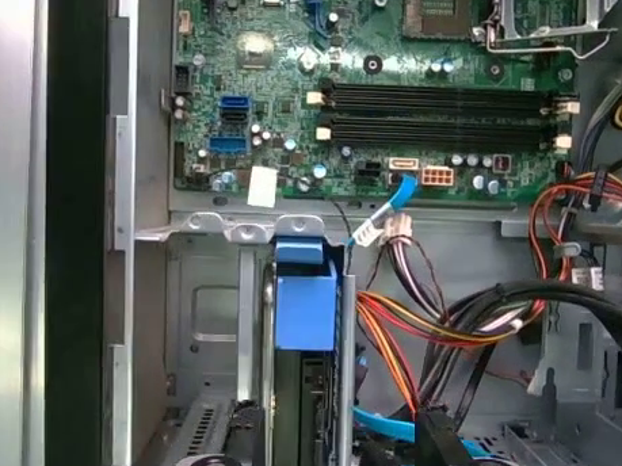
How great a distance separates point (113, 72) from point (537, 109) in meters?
0.255

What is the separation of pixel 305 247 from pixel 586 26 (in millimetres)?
238

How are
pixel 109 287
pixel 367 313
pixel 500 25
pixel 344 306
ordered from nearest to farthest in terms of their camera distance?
1. pixel 109 287
2. pixel 344 306
3. pixel 367 313
4. pixel 500 25

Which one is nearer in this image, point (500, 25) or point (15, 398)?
point (500, 25)

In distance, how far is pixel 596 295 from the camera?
26.3cm

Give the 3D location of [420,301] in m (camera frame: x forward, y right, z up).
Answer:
(0.319, 0.065, -0.041)

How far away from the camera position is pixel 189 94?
0.322m

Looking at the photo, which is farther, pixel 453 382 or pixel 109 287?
pixel 453 382

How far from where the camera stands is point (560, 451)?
0.328 metres

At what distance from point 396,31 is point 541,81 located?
95 millimetres

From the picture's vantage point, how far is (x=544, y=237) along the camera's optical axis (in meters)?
0.341

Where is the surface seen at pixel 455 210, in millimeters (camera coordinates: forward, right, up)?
(344, 92, 14)

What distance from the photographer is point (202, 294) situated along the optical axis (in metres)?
0.346

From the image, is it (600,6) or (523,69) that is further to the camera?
(523,69)

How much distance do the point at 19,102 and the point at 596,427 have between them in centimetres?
40.0

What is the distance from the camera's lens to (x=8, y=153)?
341 millimetres

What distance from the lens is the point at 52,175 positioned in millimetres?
170

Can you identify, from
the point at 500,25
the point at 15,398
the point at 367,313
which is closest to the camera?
the point at 367,313

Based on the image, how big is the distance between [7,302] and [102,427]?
21.4 centimetres

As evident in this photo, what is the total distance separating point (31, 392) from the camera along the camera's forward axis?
1.137 feet

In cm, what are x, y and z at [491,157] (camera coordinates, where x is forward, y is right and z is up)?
(33.0, 11.0, 4.6)

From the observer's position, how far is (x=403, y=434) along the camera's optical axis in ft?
0.802

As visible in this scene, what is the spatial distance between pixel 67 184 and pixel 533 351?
0.307 metres
